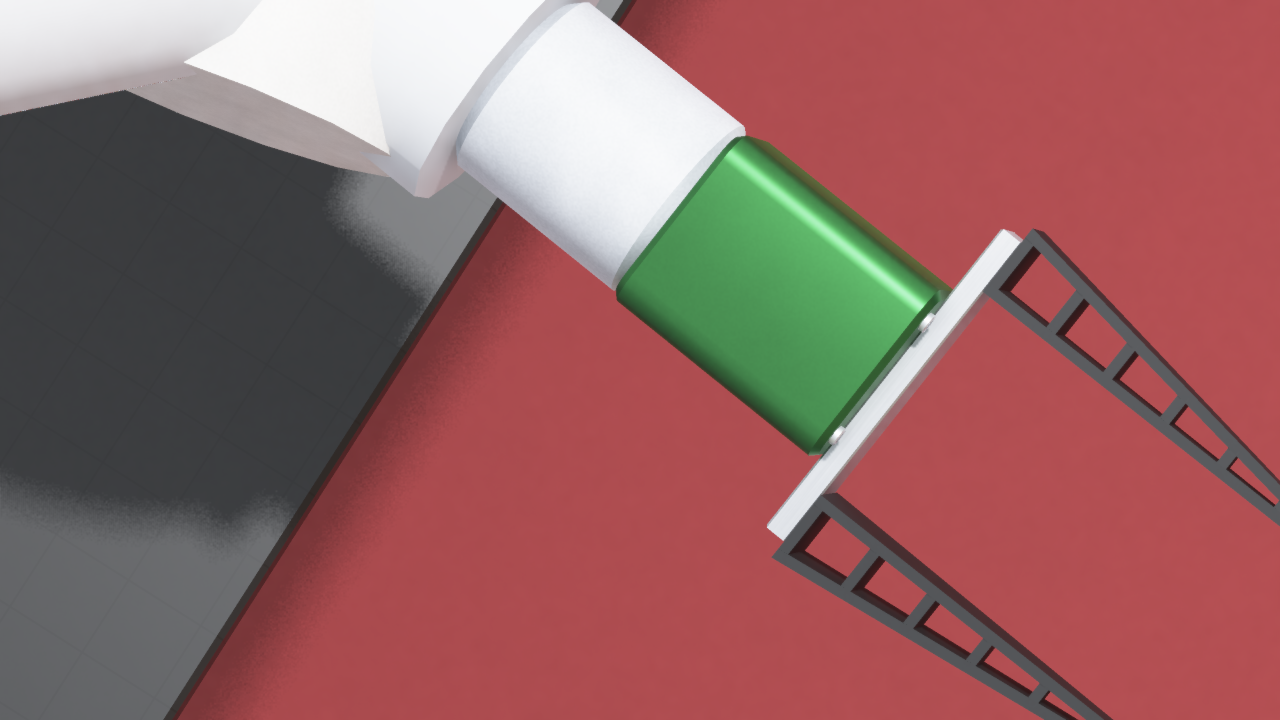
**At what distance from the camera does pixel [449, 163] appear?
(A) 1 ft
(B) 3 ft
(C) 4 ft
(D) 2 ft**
C

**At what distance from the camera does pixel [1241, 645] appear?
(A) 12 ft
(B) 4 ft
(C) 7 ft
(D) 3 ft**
C

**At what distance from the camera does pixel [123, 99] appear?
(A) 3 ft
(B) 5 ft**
B

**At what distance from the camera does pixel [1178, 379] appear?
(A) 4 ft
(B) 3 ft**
A

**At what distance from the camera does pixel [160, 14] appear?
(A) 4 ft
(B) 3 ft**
A

